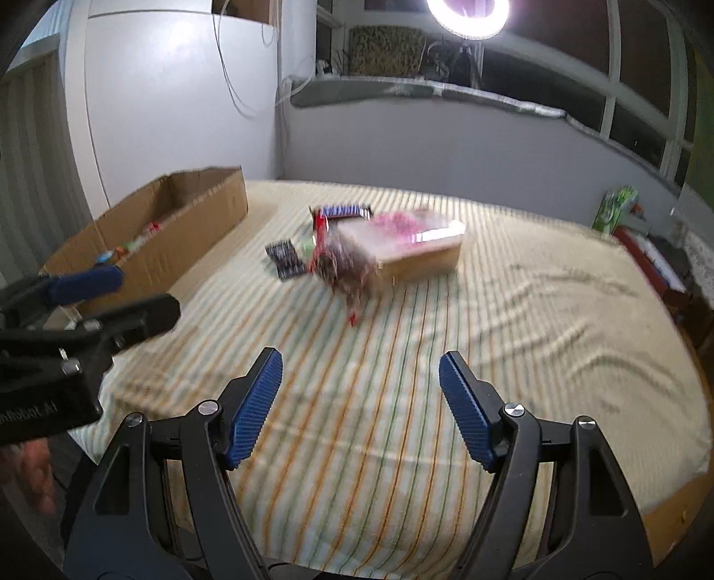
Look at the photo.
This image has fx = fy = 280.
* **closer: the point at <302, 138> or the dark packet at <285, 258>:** The dark packet at <285, 258>
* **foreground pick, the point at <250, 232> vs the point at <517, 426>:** The point at <517, 426>
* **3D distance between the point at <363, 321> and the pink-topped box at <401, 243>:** 7.2 cm
